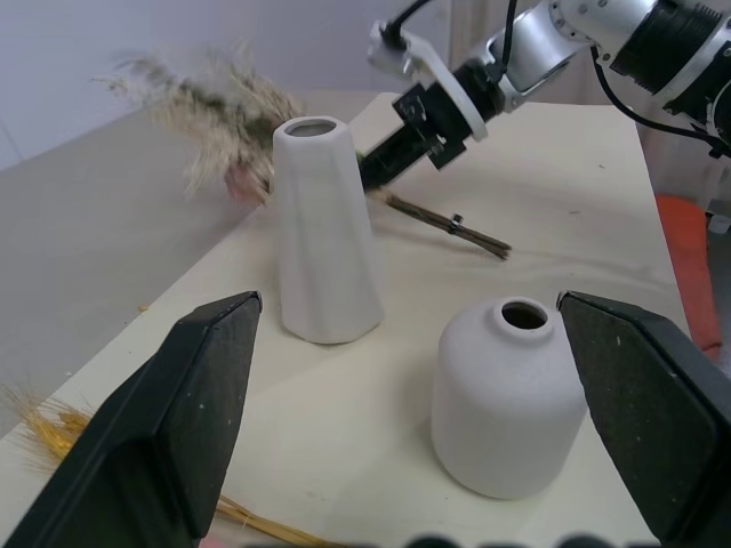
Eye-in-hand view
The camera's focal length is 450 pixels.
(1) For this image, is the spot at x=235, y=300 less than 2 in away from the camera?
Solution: No
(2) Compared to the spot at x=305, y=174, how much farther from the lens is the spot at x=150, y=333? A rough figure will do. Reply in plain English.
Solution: It's 3 in farther away.
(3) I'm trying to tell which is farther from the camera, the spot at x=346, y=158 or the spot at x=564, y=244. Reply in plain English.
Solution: It would be the spot at x=564, y=244.
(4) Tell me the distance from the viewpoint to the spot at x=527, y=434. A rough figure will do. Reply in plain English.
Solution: About 8 in.
